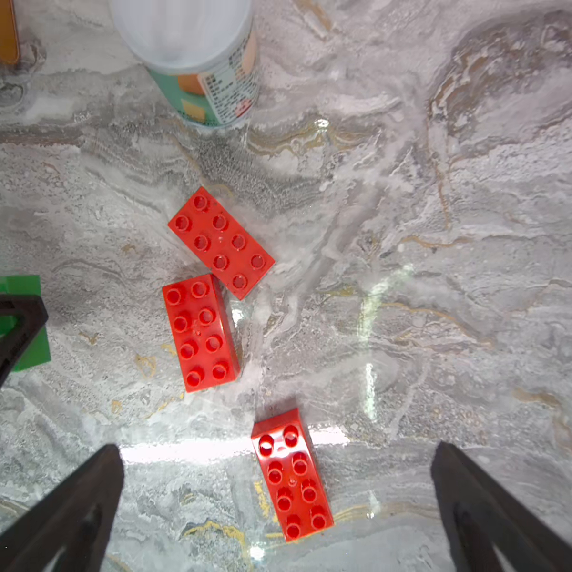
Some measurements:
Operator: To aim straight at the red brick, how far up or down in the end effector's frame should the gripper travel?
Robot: Looks like 1.9 centimetres up.
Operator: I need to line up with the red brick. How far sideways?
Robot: Close to 3.4 centimetres left.
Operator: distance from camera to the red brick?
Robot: Depth: 19.8 centimetres.
